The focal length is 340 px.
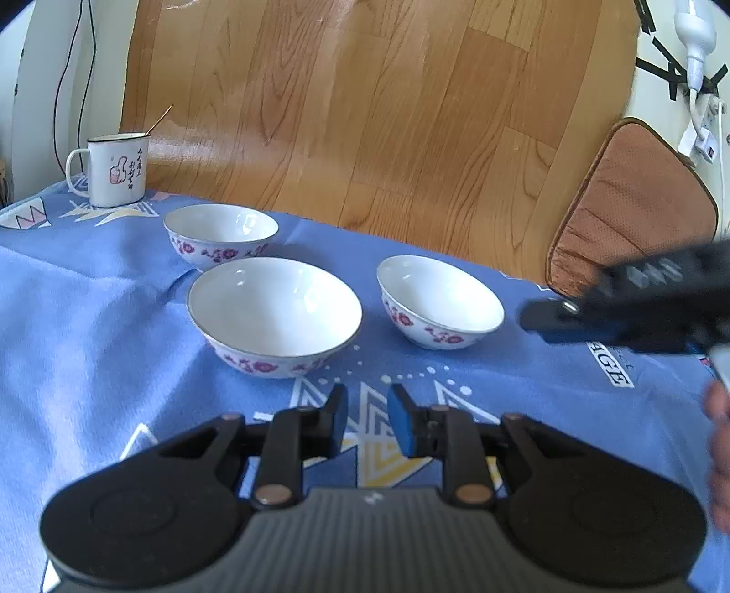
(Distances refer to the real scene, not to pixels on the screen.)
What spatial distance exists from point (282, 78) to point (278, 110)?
1.80 inches

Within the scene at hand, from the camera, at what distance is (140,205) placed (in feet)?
1.020

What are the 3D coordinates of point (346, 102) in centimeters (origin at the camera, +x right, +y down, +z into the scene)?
(-3.5, -27.0, 37.7)

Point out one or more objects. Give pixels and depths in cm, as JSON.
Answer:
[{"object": "small bowl", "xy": [440, 301], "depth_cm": 25.5}, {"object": "big bowl", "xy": [274, 315], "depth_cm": 19.2}, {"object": "enamel mug", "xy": [114, 169], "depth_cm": 28.1}, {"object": "blue cloth", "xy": [91, 329], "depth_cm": 14.9}]

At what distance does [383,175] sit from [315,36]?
0.220 m

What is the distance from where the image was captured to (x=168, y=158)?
1.284 ft

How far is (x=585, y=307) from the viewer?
5.65 inches

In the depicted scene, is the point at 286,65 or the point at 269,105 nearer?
the point at 286,65

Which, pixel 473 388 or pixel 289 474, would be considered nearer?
pixel 289 474

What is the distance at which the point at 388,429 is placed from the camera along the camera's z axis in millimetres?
165

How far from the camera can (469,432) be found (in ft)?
0.279

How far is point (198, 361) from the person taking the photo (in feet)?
0.526

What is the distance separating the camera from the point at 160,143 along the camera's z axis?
1.276 feet

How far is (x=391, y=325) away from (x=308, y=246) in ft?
0.440

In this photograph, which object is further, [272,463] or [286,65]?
[286,65]

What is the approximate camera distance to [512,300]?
34.4cm

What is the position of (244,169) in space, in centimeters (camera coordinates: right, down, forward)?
(-17.7, -19.5, 41.2)

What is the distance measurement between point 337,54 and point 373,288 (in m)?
0.317
